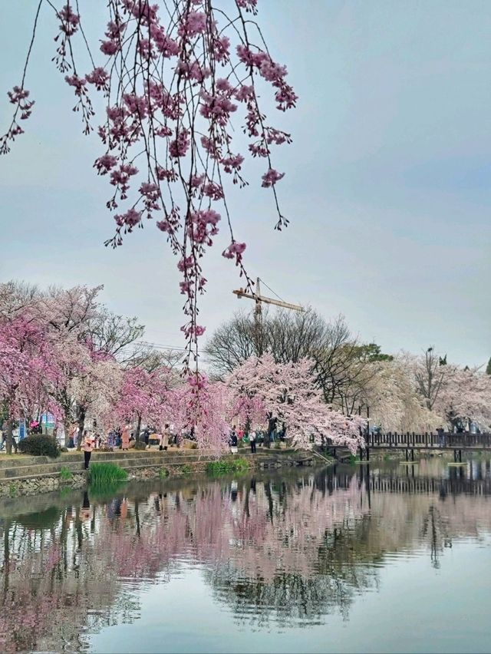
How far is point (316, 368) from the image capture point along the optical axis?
175 ft

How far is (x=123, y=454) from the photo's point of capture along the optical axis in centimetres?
3531

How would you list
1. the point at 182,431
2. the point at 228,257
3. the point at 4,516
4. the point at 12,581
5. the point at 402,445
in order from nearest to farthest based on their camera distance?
the point at 228,257, the point at 12,581, the point at 4,516, the point at 182,431, the point at 402,445

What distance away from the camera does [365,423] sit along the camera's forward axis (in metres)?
51.7

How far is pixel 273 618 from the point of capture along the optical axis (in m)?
10.6

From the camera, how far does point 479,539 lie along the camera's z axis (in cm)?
1775

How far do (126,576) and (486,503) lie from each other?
16.7 meters

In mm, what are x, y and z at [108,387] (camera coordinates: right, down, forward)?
(-6604, 2904, 35750)

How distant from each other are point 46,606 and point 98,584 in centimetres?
155

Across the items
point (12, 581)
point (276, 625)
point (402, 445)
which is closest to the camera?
point (276, 625)

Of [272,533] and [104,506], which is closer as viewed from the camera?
[272,533]

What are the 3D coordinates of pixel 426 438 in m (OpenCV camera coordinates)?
(12.54, 7.72, 51.25)

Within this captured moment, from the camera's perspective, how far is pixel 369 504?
83.8 ft

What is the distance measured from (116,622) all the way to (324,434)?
126 feet

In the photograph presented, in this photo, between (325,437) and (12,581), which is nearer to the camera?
(12,581)

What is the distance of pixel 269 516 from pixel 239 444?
29076 millimetres

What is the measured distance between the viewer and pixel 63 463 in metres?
29.7

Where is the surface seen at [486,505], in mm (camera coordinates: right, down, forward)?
(8233, 6087, 25297)

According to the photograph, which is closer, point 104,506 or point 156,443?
point 104,506

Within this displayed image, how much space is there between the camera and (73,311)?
37969 mm

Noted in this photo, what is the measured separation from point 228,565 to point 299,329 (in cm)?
3982

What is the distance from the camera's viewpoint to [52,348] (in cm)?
3164

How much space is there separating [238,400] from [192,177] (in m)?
44.6
